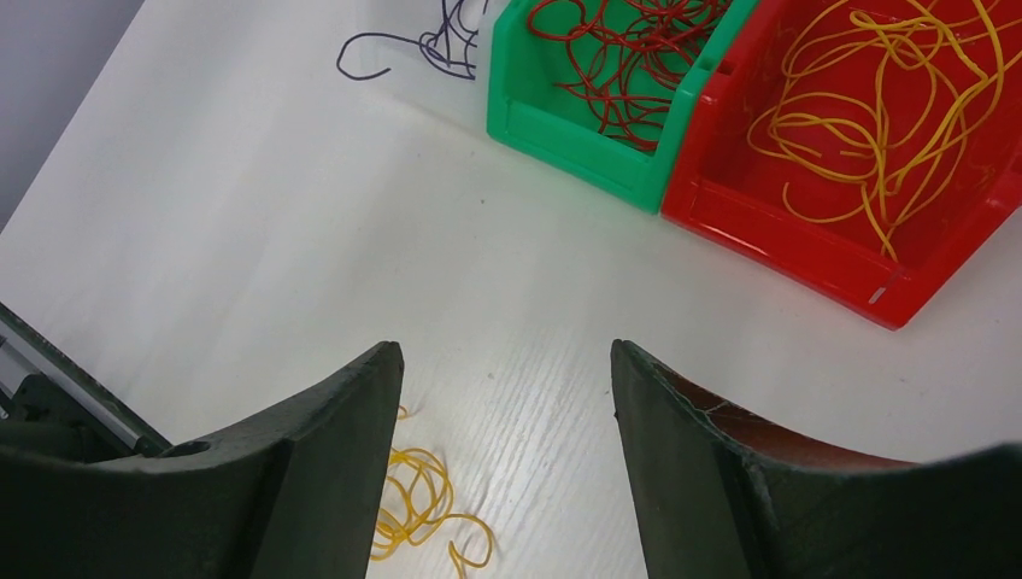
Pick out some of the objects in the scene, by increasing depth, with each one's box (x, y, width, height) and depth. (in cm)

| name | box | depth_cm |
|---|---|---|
| red plastic bin | [662, 0, 360, 329] | 25.0 |
| red cable | [527, 0, 205, 152] | 29.7 |
| green plastic bin | [487, 0, 271, 212] | 30.1 |
| yellow cable | [370, 448, 127, 131] | 30.4 |
| dark purple cable | [336, 0, 142, 81] | 39.9 |

